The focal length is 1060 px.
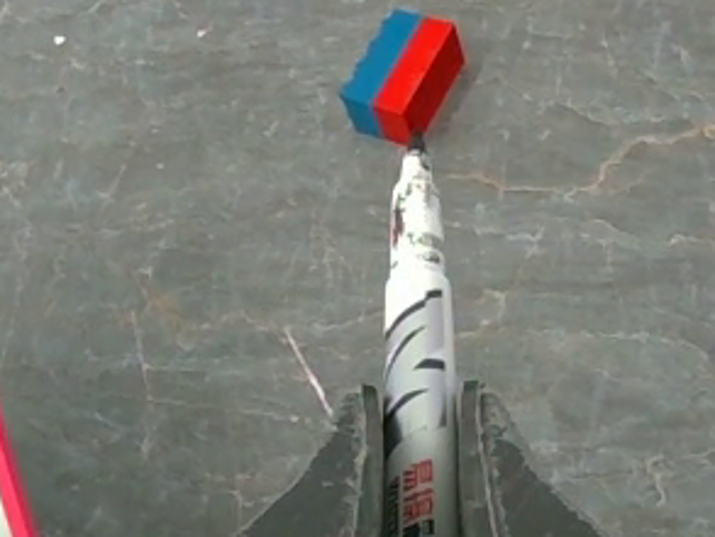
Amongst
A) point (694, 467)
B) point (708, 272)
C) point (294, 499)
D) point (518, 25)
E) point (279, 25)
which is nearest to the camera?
point (294, 499)

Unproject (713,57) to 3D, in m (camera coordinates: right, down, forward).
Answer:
(0.192, -0.113, 0.555)

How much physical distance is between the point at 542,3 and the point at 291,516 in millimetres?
546

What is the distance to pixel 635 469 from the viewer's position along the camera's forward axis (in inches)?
18.08

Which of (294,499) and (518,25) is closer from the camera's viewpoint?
(294,499)

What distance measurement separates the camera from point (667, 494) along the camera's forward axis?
451 millimetres

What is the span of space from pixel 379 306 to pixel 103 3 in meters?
0.30

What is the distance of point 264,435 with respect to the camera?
0.52m

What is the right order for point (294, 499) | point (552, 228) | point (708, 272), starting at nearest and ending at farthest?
point (294, 499)
point (708, 272)
point (552, 228)

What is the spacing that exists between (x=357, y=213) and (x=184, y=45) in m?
0.18

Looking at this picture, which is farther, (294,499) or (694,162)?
(694,162)

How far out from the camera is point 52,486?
53.3cm

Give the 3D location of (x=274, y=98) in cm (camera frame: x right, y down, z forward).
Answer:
(-4.6, -9.8, 61.9)

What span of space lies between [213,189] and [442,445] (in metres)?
0.49

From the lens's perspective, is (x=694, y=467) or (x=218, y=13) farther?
(x=218, y=13)

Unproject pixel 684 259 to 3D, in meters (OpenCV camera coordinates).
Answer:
(0.160, -0.004, 0.502)

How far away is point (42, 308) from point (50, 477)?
0.325 ft

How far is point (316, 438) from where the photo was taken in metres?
0.51

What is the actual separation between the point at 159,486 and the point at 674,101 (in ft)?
1.08

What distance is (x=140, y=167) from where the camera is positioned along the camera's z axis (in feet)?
2.04

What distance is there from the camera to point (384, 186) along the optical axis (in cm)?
57.1

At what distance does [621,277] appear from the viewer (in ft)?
1.66

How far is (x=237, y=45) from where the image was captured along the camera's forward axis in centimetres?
64.8
